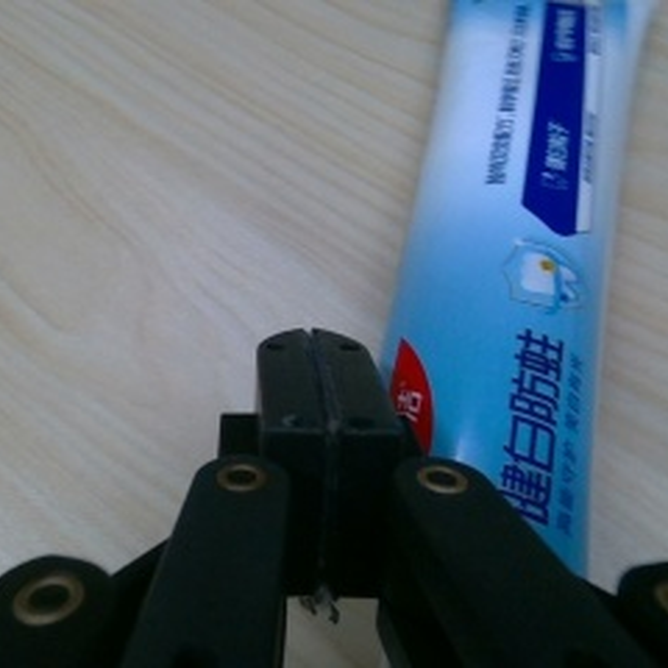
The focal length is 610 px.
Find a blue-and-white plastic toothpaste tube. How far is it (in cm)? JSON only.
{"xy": [491, 346], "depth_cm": 11.7}
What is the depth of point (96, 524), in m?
0.124
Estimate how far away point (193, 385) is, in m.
0.137
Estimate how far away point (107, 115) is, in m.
0.179
